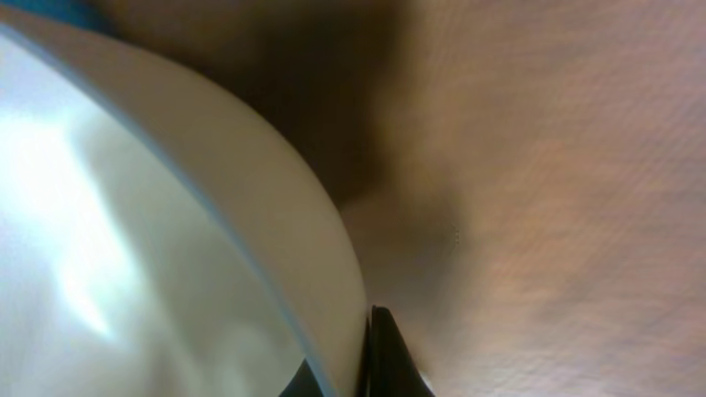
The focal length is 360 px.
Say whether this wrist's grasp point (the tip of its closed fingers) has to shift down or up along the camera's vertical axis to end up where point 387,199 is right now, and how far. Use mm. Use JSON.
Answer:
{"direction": "up", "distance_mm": 34}

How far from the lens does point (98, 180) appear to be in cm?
12.7

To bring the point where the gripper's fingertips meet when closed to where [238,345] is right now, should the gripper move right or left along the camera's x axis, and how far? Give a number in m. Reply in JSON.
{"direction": "left", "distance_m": 0.042}

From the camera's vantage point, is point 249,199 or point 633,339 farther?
point 633,339

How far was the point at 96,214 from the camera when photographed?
132 mm

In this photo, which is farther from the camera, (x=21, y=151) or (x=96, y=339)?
(x=96, y=339)

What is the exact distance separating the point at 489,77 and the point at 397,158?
0.04m

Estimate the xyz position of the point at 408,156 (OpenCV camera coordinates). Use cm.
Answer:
(2.0, -1.4, 12.4)

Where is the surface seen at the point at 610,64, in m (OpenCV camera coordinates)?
(0.063, -0.032, 0.085)

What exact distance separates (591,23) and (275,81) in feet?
0.35

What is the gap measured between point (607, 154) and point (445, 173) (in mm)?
44

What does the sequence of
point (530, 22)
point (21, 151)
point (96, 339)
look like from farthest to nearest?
point (96, 339)
point (21, 151)
point (530, 22)

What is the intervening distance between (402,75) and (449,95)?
17 mm

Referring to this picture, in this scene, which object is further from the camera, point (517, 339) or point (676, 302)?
point (517, 339)

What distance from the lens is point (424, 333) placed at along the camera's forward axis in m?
0.15

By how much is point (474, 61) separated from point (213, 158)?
3.03 inches

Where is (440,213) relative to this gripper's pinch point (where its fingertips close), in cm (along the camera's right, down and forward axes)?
(3.2, -2.9, 3.0)

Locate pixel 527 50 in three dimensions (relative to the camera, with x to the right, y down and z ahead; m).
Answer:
(0.047, -0.039, 0.093)

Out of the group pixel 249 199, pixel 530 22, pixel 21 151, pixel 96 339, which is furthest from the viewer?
pixel 96 339

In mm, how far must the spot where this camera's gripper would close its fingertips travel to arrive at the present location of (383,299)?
63

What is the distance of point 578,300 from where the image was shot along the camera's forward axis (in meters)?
0.11

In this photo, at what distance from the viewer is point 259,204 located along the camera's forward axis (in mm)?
68

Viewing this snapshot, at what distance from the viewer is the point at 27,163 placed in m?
0.12

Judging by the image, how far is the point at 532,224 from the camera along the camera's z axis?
109 mm

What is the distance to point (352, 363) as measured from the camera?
6.9 centimetres

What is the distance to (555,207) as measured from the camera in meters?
0.10

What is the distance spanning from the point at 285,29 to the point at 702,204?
135mm
